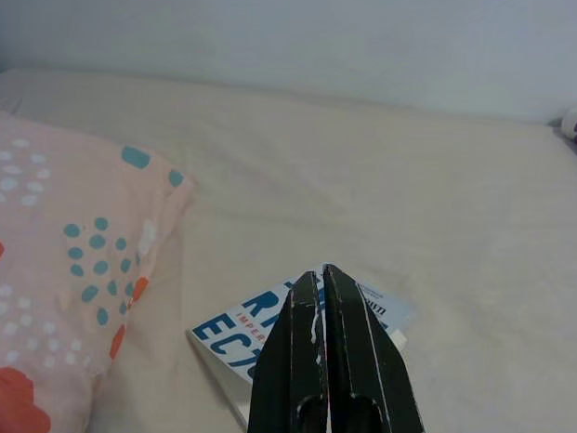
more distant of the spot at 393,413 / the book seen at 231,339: the book seen at 231,339
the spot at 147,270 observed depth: 16.2 in
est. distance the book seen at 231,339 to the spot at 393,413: 13.2 in
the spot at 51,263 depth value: 11.8 in
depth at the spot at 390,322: 15.9 in
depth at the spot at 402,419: 2.5 in
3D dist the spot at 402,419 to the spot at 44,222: 13.5 in
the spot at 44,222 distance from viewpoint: 12.5 in
